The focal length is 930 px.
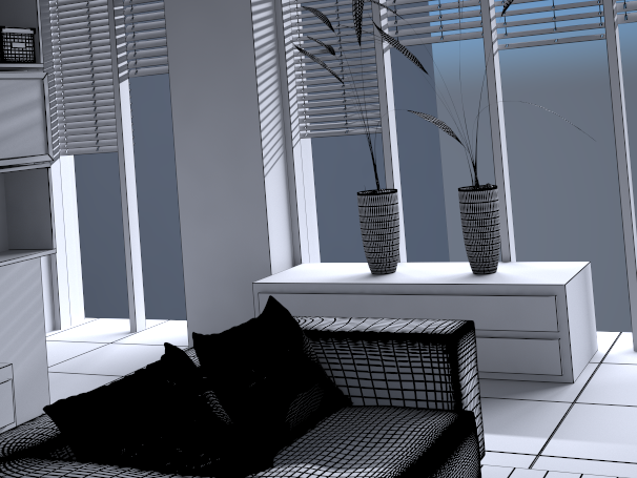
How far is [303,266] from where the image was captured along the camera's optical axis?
5442mm

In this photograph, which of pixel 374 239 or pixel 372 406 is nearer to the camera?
pixel 372 406

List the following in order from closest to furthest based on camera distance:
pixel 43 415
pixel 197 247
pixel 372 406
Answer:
1. pixel 43 415
2. pixel 372 406
3. pixel 197 247

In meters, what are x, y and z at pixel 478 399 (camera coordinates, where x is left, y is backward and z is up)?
(-0.56, -3.36, -0.55)

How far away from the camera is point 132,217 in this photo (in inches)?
244

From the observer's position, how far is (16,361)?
4.53 m

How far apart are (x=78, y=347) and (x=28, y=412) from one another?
140 cm

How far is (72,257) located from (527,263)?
335cm

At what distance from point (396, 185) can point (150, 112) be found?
750 cm

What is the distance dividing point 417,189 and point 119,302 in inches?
281

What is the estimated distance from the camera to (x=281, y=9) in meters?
5.38

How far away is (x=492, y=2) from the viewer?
191 inches

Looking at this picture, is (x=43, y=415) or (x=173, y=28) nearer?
(x=43, y=415)

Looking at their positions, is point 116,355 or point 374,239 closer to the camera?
point 374,239

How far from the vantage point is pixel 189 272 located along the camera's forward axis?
5.63m

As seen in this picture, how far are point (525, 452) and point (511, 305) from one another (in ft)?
3.07

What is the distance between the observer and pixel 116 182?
11.8m

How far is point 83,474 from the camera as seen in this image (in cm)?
221

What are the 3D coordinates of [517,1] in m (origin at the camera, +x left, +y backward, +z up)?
(-1.07, -4.83, 1.27)

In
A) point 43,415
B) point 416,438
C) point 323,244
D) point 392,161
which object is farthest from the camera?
point 323,244

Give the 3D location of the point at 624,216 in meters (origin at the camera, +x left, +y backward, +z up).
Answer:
(-1.55, -4.65, 0.11)

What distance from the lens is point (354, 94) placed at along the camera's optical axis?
537 centimetres

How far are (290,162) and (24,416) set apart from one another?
6.43ft
